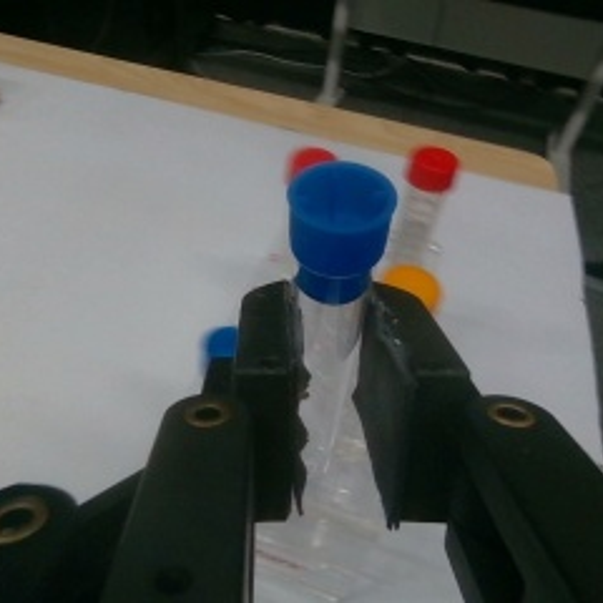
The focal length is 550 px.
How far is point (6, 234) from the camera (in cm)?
35.9
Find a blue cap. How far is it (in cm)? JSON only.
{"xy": [340, 219], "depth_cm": 7.7}
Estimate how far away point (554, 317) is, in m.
0.344
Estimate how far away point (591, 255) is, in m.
1.390
